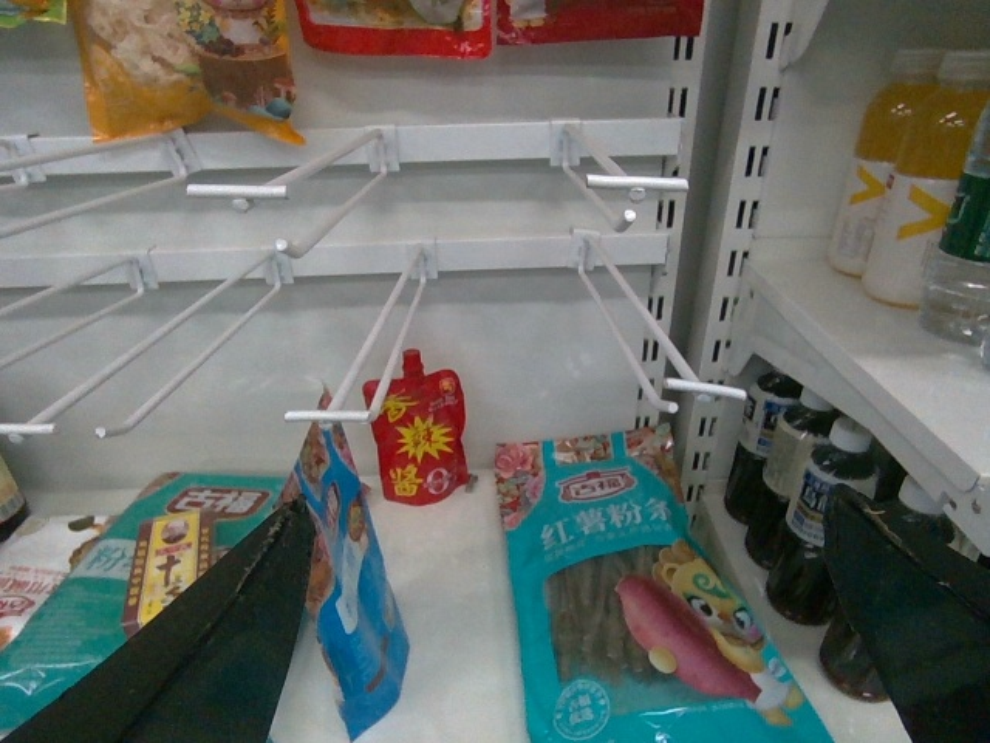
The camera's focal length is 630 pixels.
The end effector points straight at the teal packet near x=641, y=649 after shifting 3.6 in to the right and 13.0 in down.
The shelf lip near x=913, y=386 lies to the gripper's right.
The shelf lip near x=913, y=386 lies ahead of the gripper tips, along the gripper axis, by 10.4 in.
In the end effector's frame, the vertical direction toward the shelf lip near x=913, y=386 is down.
